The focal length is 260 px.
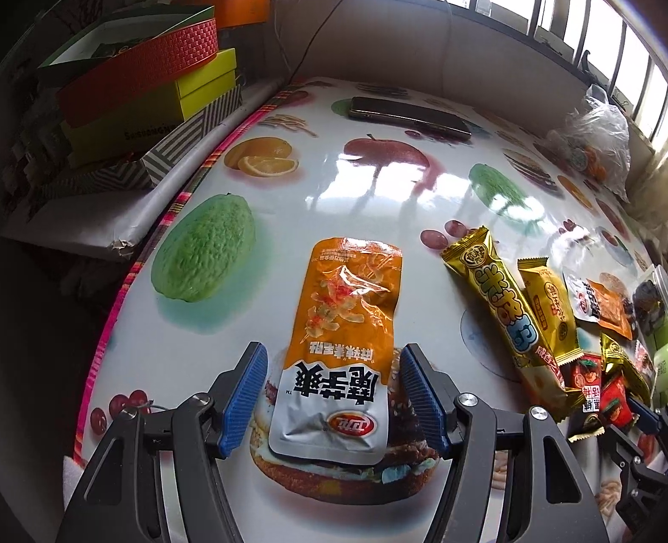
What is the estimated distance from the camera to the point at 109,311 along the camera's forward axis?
0.415 feet

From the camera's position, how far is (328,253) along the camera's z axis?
0.497ft

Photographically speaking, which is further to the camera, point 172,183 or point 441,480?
point 172,183

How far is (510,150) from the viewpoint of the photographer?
289mm

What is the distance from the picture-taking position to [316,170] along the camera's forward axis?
0.206 meters

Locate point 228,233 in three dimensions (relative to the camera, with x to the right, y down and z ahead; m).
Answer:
(-0.070, -0.026, 0.163)

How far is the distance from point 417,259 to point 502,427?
11.4 cm

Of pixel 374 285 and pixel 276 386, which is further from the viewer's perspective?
pixel 374 285

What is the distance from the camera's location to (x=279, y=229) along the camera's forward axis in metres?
0.166

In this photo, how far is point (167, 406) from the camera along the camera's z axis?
100 millimetres

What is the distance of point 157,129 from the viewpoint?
0.222 metres

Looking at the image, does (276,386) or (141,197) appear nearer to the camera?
(276,386)

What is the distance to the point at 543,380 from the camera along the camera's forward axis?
95 mm

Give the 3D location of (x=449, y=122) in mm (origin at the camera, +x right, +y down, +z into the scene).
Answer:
(153, -199, 283)

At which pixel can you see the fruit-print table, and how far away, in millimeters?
(375, 196), 191 millimeters

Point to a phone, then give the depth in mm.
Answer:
(409, 115), 283 mm

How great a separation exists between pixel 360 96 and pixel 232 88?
0.192m

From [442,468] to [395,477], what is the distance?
24mm

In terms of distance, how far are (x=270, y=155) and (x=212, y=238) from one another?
106 mm
